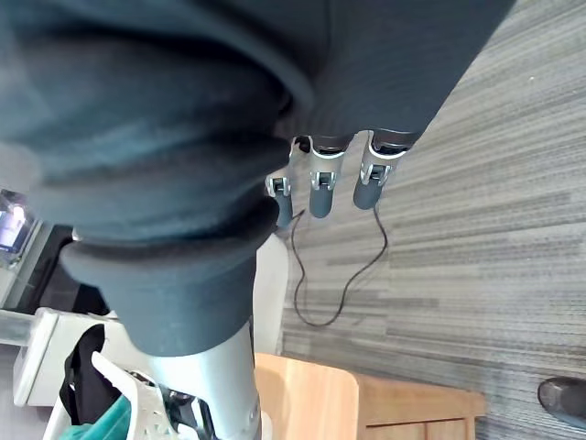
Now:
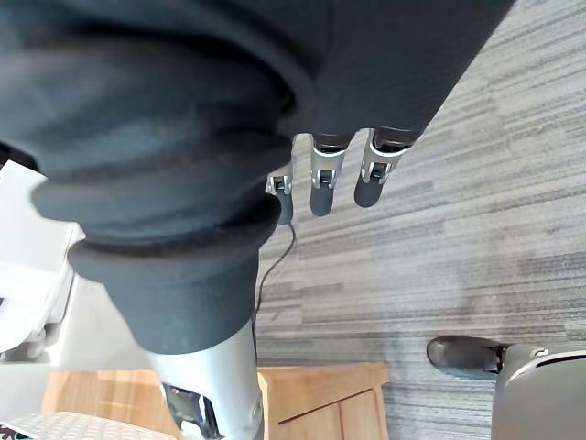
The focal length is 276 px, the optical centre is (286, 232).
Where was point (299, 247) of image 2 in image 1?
[391, 255]
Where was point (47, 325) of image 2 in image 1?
hidden
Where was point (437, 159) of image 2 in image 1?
[577, 167]
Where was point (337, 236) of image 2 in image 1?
[436, 247]
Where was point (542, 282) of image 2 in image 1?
out of view
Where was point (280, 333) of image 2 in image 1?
[361, 340]
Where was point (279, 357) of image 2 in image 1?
[359, 362]
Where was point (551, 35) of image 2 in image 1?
out of view
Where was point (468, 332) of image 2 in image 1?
out of view
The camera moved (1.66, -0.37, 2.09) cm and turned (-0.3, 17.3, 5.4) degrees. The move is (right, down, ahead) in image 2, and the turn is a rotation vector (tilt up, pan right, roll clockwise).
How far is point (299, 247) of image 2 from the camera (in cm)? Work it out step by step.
Same point in image 1: (391, 255)
Lens distortion: small
Without the rotation = (391, 255) rotated by (0.3, -17.3, -5.4) degrees = (305, 247)
Disparity in x = 305 − 299 = 6 px, too small to triangulate
Estimated depth ≈ 78.4 cm
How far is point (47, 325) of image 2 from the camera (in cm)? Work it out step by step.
Same point in image 1: hidden, so can't triangulate
Estimated depth ≈ 53.8 cm
